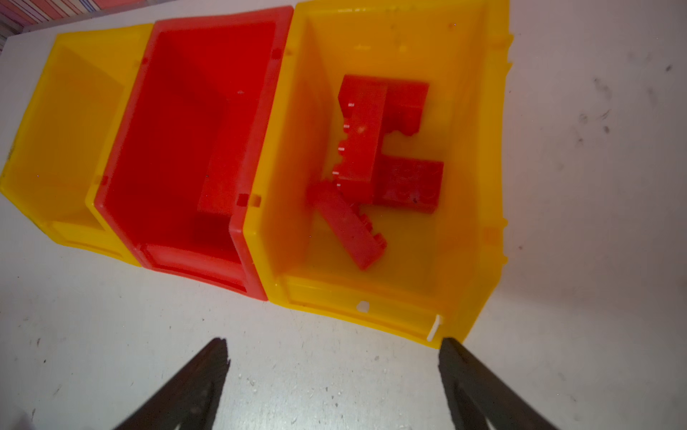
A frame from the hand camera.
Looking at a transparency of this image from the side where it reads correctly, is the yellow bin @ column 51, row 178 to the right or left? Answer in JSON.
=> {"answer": "left"}
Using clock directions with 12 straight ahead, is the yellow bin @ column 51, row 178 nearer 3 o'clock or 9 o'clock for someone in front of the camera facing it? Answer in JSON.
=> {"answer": "3 o'clock"}
